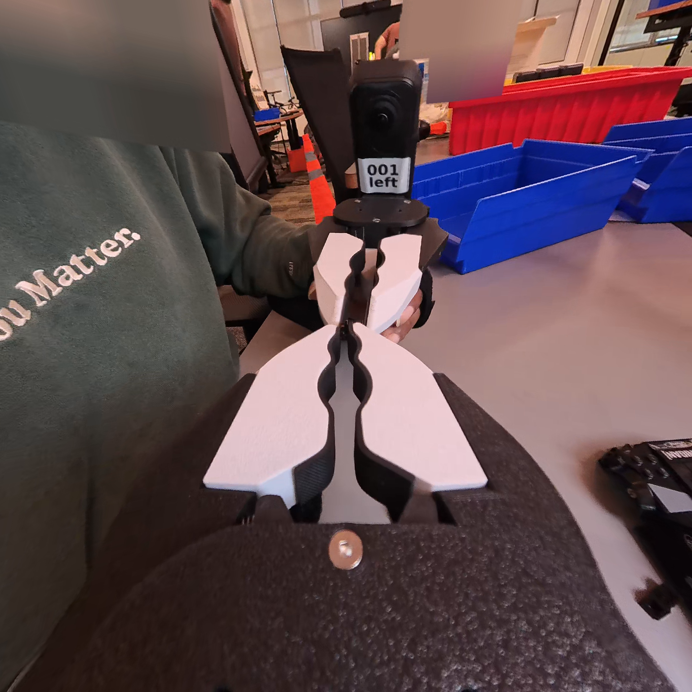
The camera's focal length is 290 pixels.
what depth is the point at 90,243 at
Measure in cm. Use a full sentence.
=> In camera coordinates, the point at 90,243 has a depth of 19.3 centimetres.
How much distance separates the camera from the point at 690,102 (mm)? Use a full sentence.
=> The distance between the lens and the point at 690,102 is 2351 millimetres.
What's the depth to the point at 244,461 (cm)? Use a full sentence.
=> Along the camera's viewing axis, the point at 244,461 is 6.8 centimetres out.
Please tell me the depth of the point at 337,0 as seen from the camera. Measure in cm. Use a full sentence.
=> The estimated depth of the point at 337,0 from the camera is 495.7 centimetres.
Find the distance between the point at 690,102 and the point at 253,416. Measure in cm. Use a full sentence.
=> The direct distance between the point at 690,102 and the point at 253,416 works out to 412.5 centimetres.
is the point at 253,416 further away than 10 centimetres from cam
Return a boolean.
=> False
